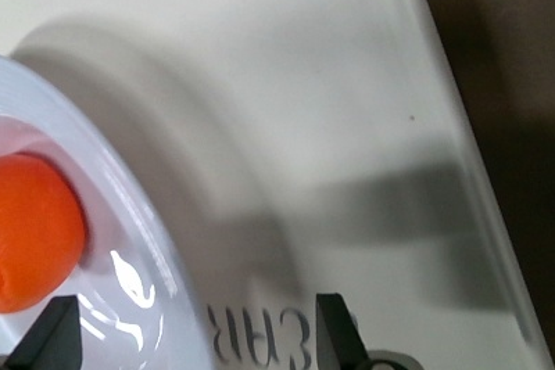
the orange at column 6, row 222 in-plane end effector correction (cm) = 9.1 left; 0.3 up
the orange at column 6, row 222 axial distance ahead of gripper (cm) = 8.0
